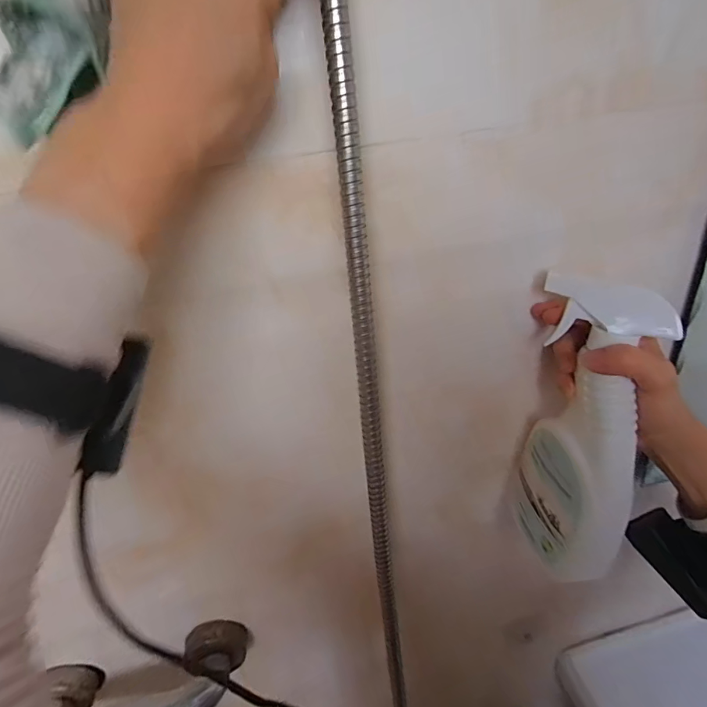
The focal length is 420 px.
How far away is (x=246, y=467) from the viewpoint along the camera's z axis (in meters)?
0.335

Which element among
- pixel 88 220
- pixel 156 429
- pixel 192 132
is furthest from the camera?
pixel 156 429

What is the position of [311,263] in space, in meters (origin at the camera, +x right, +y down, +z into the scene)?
(-0.028, -0.060, 0.280)

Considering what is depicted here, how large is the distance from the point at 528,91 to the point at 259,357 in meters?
0.248

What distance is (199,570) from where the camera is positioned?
40.3 cm

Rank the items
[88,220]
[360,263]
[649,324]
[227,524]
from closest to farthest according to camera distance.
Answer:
1. [88,220]
2. [360,263]
3. [649,324]
4. [227,524]

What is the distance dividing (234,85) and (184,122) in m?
0.028

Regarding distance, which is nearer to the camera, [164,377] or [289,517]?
[164,377]

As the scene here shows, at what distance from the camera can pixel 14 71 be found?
0.174 metres

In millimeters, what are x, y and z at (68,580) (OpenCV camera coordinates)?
(-268, 213, 409)

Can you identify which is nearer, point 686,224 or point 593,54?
point 593,54

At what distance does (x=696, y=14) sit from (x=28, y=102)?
37.2 centimetres

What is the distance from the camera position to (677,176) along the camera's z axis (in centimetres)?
30.2

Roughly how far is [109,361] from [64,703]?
0.420 meters

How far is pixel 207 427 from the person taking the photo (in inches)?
12.48

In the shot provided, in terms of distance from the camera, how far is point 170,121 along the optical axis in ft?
0.540

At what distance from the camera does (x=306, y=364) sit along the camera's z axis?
1.028 feet

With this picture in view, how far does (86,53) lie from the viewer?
0.181 m

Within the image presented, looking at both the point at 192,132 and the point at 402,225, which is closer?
the point at 192,132

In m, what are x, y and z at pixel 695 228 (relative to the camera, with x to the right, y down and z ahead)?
(0.269, -0.099, 0.325)

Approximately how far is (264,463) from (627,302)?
287 mm

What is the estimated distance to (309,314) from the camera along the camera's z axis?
298 millimetres

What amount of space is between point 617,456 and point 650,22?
0.927 ft
